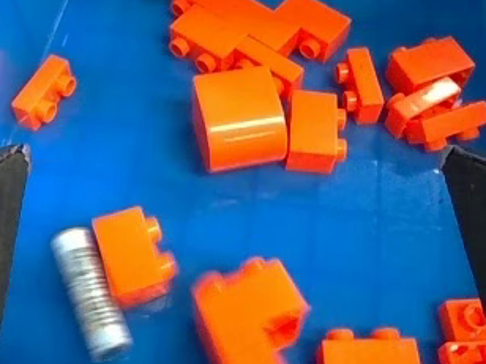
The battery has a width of 13 mm.
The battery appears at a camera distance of 200 mm.
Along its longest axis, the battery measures 45 mm.
